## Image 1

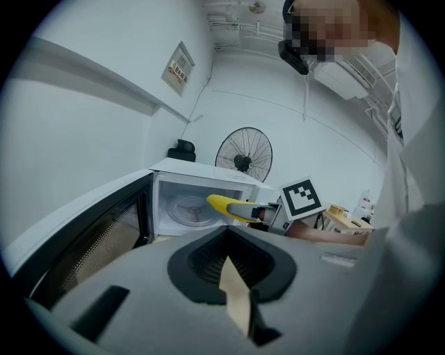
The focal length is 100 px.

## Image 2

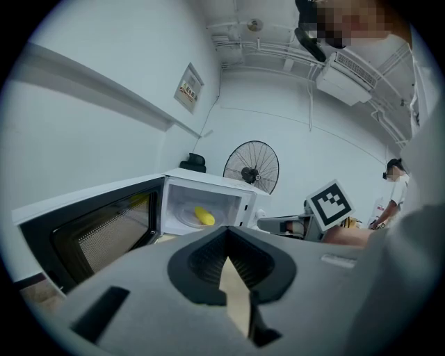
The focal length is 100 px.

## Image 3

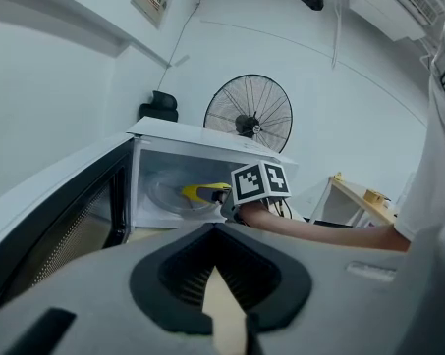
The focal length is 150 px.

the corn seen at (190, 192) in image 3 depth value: 0.4 m
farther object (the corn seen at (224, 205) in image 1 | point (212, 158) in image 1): Point (212, 158) in image 1
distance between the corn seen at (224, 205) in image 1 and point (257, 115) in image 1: 1.7 m
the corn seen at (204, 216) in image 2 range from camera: 0.4 m
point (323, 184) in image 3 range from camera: 1.8 m
